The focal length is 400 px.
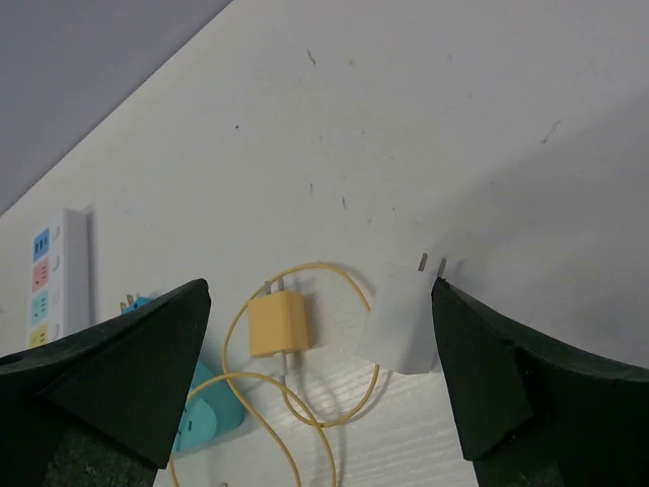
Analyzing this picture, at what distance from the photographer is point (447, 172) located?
0.28 m

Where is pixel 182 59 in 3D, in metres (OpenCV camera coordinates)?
(-0.189, -0.228, 0.495)

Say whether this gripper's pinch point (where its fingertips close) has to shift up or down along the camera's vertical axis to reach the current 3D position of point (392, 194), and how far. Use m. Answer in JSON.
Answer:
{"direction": "up", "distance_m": 0.054}

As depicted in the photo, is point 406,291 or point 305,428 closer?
point 406,291

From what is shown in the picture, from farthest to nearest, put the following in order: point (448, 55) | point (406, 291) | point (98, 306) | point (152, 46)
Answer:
point (152, 46) > point (98, 306) > point (448, 55) > point (406, 291)

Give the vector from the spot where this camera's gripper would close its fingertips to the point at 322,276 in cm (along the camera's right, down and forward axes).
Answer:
(-0.2, 0.9, 16.1)

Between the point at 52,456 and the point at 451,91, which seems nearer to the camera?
the point at 52,456

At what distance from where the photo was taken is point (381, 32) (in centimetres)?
34.6

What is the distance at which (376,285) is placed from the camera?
28.5 centimetres

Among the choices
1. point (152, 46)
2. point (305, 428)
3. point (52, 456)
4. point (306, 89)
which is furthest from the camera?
point (152, 46)

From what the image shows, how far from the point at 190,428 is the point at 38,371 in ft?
0.86

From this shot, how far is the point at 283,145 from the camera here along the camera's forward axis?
36.8 cm

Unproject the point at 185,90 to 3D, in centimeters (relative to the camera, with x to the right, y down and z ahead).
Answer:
(-17.7, -18.0, 47.3)

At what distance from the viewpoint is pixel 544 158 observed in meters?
0.25

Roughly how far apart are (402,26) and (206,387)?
334mm

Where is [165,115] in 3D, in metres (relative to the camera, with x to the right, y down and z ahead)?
(-0.203, -0.153, 0.480)

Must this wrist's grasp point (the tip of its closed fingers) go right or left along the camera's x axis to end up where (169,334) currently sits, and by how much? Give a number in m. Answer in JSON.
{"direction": "left", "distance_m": 0.042}

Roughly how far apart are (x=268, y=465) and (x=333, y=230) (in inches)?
7.11

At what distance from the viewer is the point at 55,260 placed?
18.11 inches

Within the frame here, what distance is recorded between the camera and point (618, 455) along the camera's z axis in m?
0.06

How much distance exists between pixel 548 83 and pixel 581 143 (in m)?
0.05

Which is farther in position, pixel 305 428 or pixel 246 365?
pixel 246 365

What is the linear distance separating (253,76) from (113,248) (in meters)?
0.25

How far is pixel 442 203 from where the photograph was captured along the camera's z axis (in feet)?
0.91

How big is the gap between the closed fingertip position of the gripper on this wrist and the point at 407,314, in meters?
0.08

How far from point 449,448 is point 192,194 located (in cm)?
33.0

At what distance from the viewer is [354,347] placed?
0.28 m
